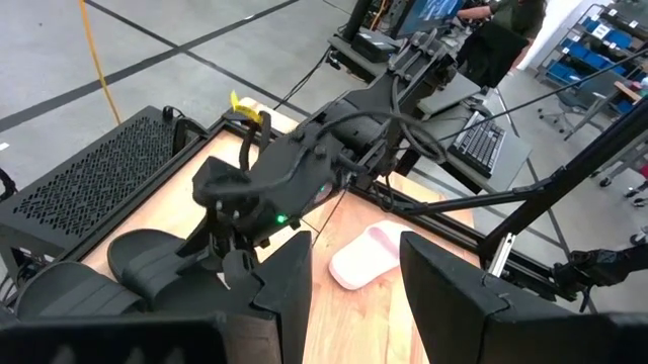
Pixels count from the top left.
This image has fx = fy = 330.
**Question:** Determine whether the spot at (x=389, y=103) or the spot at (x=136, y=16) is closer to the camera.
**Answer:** spot at (x=389, y=103)

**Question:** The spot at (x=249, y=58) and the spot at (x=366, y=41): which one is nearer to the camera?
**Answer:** spot at (x=366, y=41)

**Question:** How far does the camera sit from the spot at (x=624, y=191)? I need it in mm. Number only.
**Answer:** 4324

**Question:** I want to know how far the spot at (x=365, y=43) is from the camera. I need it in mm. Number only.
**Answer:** 1119

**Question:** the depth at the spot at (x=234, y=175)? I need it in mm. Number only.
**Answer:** 313

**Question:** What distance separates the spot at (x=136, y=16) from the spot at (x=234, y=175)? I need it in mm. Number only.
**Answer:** 3054

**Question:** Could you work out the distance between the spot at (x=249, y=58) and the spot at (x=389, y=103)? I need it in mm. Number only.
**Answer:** 2796

